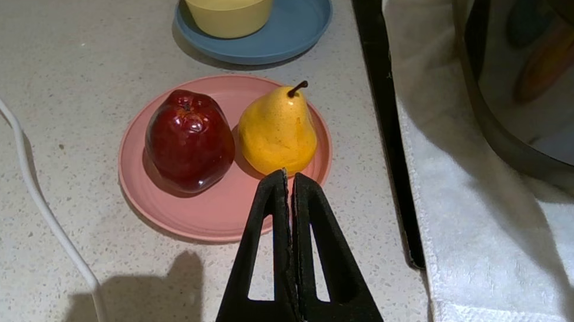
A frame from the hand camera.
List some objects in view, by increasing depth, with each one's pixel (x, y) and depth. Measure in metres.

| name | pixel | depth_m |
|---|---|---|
| red apple | [190, 143] | 0.298 |
| yellow pear | [276, 130] | 0.313 |
| pink plate | [219, 213] | 0.337 |

